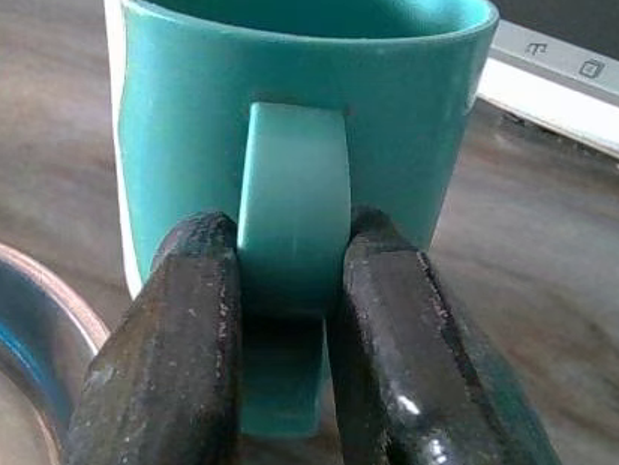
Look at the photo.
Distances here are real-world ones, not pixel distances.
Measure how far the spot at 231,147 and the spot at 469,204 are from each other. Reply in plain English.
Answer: Just about 17.1 cm.
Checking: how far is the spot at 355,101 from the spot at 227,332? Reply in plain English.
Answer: My estimate is 4.8 cm.
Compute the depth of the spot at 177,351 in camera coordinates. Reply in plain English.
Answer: Its depth is about 6.2 cm.
